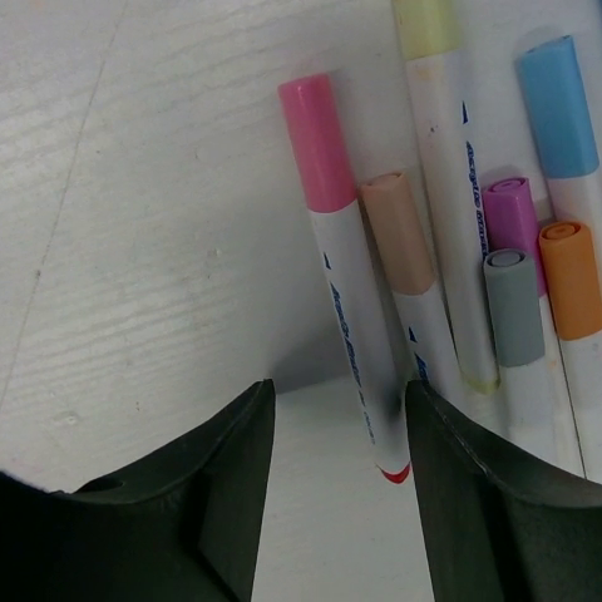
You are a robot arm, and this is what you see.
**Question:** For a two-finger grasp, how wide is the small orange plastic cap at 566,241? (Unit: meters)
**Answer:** 0.013 meters

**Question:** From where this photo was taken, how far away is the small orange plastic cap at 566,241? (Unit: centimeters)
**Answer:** 12.2 centimeters

